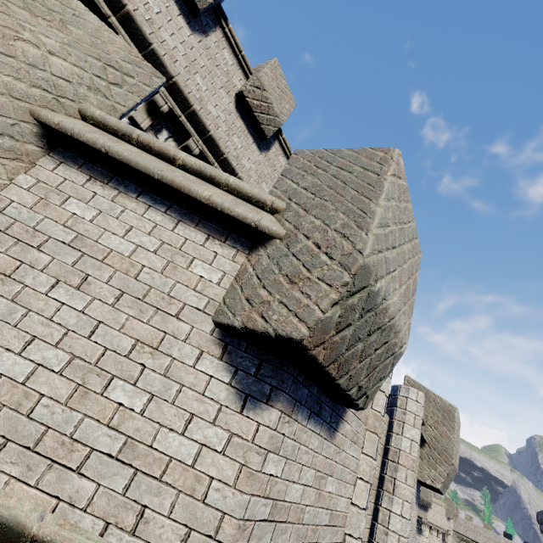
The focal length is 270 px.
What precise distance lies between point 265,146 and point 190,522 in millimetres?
8369

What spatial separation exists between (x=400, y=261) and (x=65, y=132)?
291cm

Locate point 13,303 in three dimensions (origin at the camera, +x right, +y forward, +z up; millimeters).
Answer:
(-1661, 1751, -205)

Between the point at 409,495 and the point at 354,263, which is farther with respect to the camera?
the point at 409,495

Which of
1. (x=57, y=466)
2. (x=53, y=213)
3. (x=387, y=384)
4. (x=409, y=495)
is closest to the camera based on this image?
(x=57, y=466)

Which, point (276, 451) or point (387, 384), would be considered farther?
point (387, 384)

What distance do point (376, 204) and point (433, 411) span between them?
6.99 m

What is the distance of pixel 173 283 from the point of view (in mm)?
2033

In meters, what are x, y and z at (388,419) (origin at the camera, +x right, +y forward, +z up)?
(2.41, 5.61, -3.06)

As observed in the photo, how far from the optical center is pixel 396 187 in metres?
2.12

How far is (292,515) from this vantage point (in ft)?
6.49

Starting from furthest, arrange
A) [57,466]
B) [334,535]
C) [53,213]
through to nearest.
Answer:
1. [334,535]
2. [53,213]
3. [57,466]

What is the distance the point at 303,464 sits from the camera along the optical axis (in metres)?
2.09

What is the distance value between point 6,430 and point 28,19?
299 cm

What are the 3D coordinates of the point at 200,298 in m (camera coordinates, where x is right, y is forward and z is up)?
(-0.53, 2.03, -0.20)

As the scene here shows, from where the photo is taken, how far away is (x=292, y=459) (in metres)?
1.97

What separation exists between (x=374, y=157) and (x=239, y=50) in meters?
7.26

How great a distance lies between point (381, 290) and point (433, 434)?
6605 millimetres

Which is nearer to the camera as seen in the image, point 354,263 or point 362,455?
point 354,263

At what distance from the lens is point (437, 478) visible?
5.91m

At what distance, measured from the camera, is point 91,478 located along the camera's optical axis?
1478 mm

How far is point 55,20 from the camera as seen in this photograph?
229cm

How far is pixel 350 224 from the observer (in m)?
1.87
